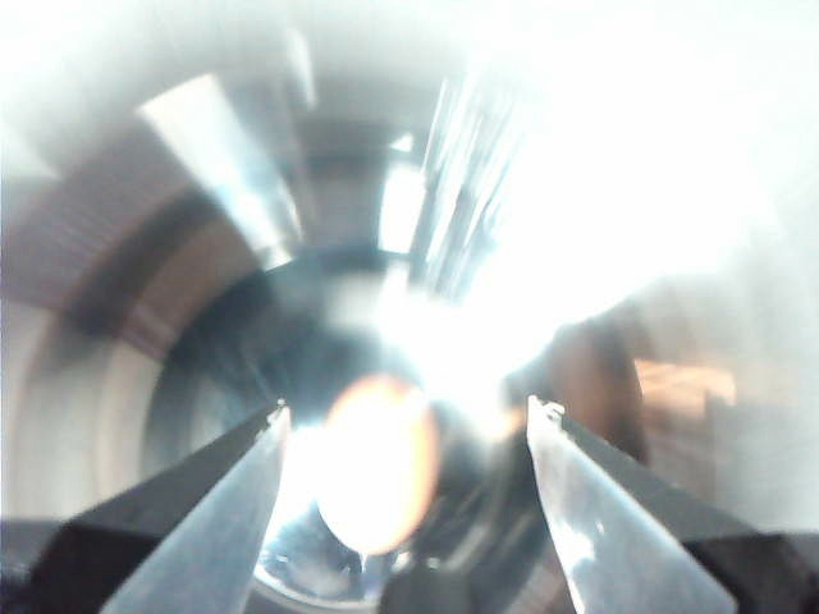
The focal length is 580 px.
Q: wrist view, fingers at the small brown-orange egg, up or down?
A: down
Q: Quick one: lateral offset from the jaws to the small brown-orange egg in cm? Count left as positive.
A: 1.7
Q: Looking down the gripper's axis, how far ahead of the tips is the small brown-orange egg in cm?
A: 8.8
